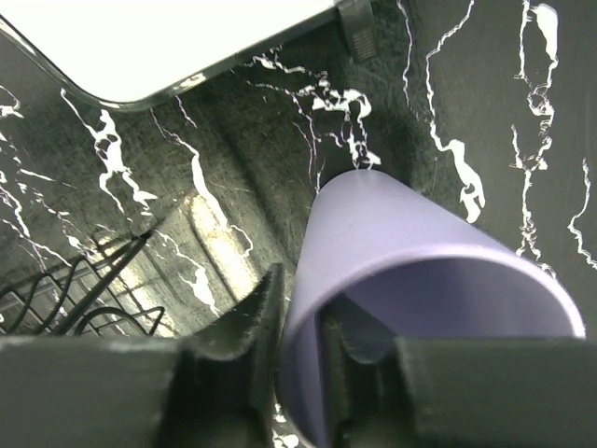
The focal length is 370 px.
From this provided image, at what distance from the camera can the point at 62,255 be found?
0.231m

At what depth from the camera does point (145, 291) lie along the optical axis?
0.242 metres

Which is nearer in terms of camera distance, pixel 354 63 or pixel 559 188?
pixel 354 63

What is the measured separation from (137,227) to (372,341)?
18.9 cm

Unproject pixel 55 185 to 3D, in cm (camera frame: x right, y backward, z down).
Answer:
(-14.5, -21.3, -2.5)

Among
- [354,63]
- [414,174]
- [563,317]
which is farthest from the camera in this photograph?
[414,174]

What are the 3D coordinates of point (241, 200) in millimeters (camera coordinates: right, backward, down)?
(-36, -217, -16)

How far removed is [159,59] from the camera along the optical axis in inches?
6.01

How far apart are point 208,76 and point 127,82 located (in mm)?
35

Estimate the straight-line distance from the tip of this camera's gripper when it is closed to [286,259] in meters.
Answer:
0.083

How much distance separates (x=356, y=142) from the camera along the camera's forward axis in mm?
203

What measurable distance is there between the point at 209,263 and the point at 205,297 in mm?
26

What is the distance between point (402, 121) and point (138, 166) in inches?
5.93

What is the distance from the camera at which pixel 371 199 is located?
6.02 inches

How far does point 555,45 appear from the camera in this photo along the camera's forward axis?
7.22 inches

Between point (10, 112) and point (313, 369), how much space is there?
8.27 inches

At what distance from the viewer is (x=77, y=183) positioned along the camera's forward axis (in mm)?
213

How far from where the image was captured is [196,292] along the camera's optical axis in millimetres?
242

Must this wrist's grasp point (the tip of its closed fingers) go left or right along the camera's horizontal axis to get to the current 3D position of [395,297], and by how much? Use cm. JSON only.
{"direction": "right", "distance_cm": 4.7}

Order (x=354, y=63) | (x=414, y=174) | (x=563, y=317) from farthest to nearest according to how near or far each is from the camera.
1. (x=414, y=174)
2. (x=354, y=63)
3. (x=563, y=317)

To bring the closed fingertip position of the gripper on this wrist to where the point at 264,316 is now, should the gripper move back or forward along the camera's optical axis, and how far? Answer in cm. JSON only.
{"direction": "back", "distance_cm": 5.4}

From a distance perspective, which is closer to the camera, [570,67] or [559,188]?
[570,67]

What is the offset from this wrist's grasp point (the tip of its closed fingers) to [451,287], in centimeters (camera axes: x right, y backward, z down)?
(6.9, -1.3, 0.7)

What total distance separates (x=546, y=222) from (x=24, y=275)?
334 millimetres

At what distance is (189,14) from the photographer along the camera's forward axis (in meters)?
0.142

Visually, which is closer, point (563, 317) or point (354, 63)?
point (563, 317)

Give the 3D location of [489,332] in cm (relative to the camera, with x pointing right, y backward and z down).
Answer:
(6.9, -13.4, 3.9)
